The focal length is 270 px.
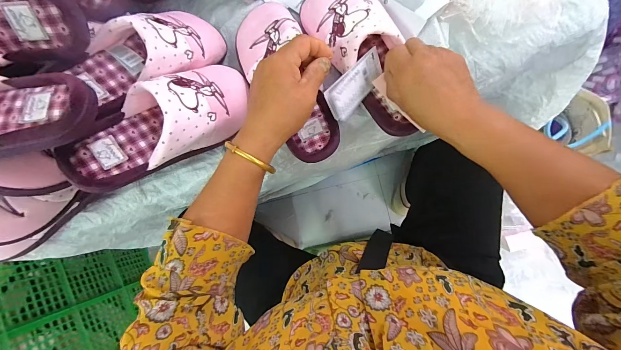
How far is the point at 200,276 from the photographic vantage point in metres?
0.27

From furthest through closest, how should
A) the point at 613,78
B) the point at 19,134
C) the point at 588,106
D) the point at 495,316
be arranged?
the point at 613,78
the point at 588,106
the point at 19,134
the point at 495,316

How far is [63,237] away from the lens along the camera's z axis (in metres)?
0.43

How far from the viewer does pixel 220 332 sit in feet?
0.85

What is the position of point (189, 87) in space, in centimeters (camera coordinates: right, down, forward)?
(-14.9, -10.8, 33.2)

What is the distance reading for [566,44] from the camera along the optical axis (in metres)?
0.38

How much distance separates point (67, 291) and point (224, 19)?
732mm

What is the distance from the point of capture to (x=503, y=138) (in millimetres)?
259

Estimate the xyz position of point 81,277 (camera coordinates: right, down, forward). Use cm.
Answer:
(-59.7, 26.7, 70.2)

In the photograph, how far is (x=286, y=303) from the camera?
0.29 m

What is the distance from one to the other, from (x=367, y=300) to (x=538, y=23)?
423 millimetres

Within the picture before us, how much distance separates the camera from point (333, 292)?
0.922 feet

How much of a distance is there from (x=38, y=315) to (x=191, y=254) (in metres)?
0.61

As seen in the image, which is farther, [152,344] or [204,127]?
[204,127]

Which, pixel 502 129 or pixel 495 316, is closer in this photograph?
pixel 495 316

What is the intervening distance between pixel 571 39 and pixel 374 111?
0.29m

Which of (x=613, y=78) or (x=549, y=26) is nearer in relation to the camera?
(x=549, y=26)

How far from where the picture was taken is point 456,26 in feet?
1.24

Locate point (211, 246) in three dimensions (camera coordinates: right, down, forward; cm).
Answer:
(-10.1, 7.3, 27.4)

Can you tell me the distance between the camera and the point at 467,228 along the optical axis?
0.49m

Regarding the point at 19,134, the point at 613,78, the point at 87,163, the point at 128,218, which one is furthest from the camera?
the point at 613,78

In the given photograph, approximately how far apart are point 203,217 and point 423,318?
226mm

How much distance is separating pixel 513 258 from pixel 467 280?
2.209 feet
